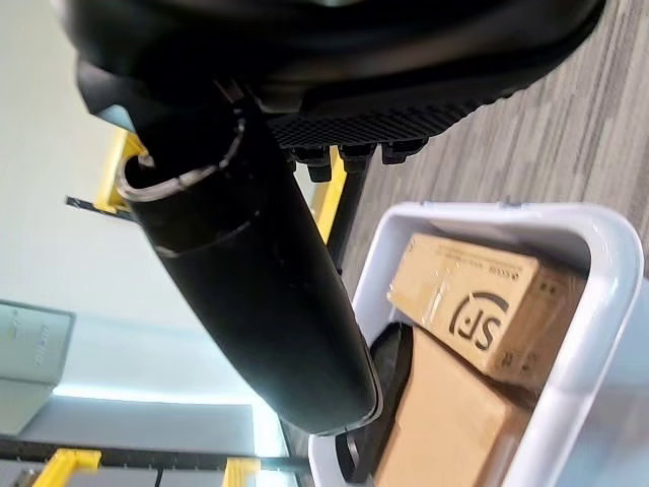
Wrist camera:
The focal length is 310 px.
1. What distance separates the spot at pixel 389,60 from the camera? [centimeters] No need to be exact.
5 centimeters.
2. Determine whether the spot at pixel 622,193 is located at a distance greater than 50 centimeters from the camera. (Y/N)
Y.
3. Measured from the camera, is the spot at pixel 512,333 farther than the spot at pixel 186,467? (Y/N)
N.
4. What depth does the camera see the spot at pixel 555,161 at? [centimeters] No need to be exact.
79 centimeters.
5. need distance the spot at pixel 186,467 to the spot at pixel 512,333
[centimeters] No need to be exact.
83 centimeters.
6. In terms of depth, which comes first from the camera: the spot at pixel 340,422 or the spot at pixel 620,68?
The spot at pixel 340,422.
